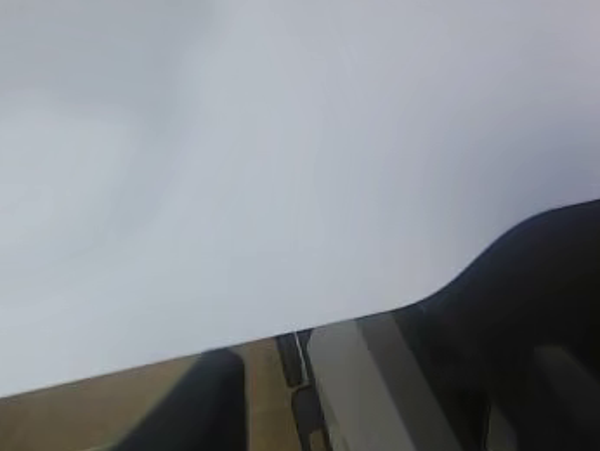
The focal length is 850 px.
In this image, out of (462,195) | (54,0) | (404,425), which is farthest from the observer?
(404,425)

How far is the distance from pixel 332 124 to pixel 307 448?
0.84 m

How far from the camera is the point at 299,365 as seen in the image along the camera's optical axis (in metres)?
1.09

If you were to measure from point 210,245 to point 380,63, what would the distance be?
8.6cm

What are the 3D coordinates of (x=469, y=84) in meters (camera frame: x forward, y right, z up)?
(0.291, 0.059, 0.049)

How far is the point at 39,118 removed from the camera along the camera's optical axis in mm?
285

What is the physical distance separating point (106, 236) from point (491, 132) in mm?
138

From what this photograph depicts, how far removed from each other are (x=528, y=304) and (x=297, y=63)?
0.30m

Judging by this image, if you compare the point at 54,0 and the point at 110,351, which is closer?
the point at 54,0

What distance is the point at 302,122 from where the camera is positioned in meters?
0.29

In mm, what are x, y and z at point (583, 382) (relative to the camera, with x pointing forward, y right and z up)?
(103, 35, -19)

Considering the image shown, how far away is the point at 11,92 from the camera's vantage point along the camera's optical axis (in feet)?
0.93

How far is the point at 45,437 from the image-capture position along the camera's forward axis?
3.895 feet

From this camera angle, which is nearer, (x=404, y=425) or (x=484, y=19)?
(x=484, y=19)

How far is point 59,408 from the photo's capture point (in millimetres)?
1177

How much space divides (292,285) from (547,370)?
7.87 inches

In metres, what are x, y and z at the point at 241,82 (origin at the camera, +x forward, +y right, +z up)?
(0.287, -0.019, 0.048)

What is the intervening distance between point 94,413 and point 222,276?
94.6 centimetres

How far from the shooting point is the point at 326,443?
42.60 inches

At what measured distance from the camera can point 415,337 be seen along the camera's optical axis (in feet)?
2.55

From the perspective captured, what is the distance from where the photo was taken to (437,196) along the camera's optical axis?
301 millimetres

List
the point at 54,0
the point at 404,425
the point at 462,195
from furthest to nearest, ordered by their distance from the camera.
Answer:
1. the point at 404,425
2. the point at 462,195
3. the point at 54,0
